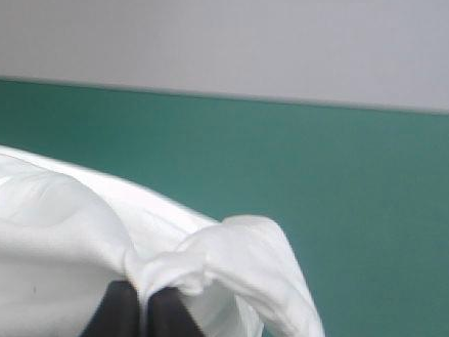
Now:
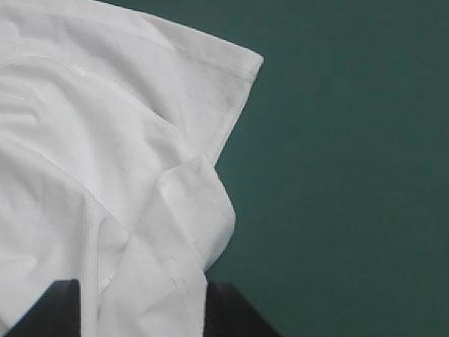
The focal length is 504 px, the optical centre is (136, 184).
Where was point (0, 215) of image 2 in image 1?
out of view
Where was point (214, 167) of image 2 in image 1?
out of view
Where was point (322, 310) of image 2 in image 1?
out of view
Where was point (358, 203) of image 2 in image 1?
out of view
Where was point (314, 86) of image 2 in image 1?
out of view
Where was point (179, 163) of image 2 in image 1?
out of view
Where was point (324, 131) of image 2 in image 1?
out of view
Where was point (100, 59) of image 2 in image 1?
out of view
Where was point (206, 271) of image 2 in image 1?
out of view
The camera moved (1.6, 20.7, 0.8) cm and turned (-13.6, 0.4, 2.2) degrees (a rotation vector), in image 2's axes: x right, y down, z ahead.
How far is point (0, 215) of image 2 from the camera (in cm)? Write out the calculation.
Same point in image 1: out of view, so can't triangulate
Depth by eye ~ 38.0 cm
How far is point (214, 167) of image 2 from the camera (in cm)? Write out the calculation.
Same point in image 1: out of view, so can't triangulate
Depth by eye ~ 37.2 cm
